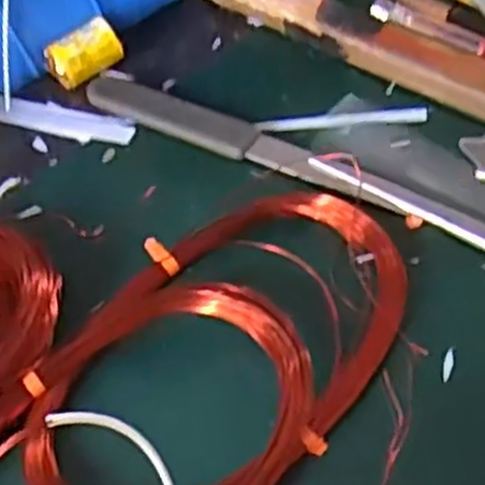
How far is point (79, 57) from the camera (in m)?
0.514
